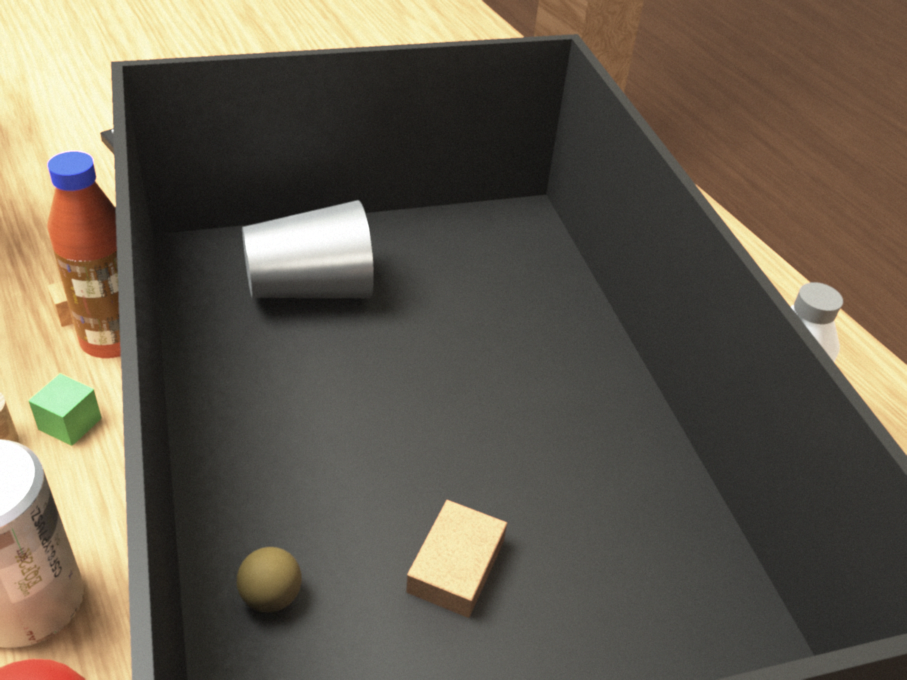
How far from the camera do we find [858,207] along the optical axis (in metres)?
2.33

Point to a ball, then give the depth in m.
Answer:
(269, 579), 0.576 m

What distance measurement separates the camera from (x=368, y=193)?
0.90m

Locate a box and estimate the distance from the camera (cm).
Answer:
[456, 558], 61.3 cm

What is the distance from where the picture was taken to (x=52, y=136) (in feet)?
3.21

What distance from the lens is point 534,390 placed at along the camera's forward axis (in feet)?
2.49

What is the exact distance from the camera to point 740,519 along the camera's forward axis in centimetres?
67.3

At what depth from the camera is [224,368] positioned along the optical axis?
29.61 inches

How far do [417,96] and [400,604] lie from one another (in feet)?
1.48

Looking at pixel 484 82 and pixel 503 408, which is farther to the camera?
pixel 484 82

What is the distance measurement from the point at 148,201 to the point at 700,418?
1.665 feet

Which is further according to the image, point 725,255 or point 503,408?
point 503,408

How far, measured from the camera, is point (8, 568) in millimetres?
520

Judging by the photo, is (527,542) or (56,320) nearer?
(527,542)

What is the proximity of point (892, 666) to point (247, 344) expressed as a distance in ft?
1.71

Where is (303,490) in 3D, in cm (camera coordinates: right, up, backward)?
(-10.6, -10.6, -67.1)

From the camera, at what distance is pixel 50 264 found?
32.77 inches

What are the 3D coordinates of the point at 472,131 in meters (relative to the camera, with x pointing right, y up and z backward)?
(0.018, 0.194, -0.884)

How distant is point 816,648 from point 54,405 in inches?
21.22
